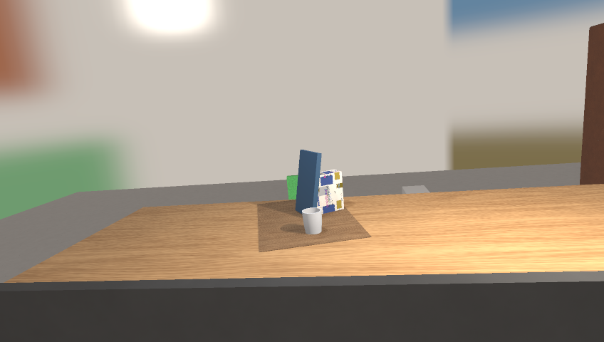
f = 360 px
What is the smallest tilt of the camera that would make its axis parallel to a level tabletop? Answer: Approximately 11 deg
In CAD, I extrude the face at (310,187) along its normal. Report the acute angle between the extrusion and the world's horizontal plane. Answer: Approximately 10 deg
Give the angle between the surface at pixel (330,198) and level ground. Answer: Approximately 90 deg
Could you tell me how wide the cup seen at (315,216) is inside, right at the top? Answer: Approximately 4.4 cm
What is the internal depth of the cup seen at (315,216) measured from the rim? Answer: Approximately 4.9 cm
